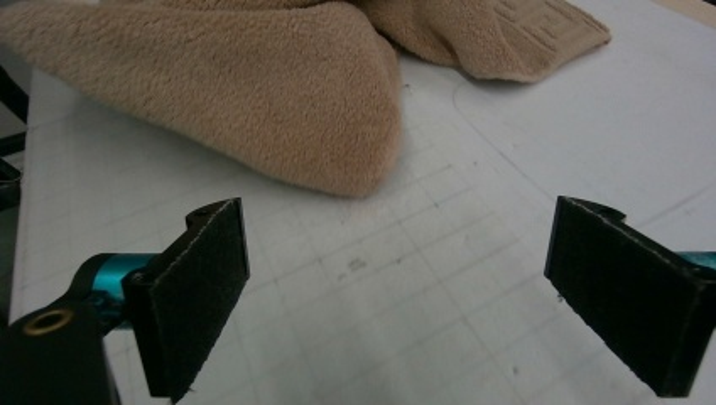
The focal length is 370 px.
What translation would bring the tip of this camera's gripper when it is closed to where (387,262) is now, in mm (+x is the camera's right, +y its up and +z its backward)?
(6, -23, -70)

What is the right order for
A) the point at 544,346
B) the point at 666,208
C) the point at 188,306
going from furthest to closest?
1. the point at 666,208
2. the point at 544,346
3. the point at 188,306

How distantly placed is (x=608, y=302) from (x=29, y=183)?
0.304m

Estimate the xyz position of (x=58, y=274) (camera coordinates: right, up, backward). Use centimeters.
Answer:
(-15.6, -3.8, -19.0)

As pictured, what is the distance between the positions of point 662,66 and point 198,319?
0.337 meters

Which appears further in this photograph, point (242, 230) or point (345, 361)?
point (345, 361)

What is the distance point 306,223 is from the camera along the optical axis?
0.199 meters

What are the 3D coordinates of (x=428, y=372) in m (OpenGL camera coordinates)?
(0.029, -0.070, -0.150)

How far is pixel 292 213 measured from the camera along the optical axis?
0.204 m

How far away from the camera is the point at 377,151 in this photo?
7.80 inches

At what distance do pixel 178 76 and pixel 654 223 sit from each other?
25.6 centimetres

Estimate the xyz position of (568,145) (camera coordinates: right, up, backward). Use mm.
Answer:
(128, 34, -221)

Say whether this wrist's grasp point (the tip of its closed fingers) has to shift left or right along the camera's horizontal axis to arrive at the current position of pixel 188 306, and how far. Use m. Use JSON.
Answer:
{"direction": "left", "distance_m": 0.042}

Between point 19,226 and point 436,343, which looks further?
point 19,226

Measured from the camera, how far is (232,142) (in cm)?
19.6

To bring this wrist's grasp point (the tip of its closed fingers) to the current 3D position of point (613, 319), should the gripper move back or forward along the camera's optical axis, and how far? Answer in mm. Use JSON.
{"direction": "back", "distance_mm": 35}

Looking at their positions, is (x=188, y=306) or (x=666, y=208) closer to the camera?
(x=188, y=306)

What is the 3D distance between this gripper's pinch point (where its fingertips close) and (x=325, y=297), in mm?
76

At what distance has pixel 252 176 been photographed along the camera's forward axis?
222mm

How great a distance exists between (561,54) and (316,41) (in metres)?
0.185

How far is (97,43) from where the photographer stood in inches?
7.14

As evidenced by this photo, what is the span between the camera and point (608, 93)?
0.248m

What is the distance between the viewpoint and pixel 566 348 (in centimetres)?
15.3

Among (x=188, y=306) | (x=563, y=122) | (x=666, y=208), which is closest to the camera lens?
(x=188, y=306)

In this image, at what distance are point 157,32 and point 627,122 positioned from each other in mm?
276

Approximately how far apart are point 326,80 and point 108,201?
0.486 feet

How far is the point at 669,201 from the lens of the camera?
0.193 meters
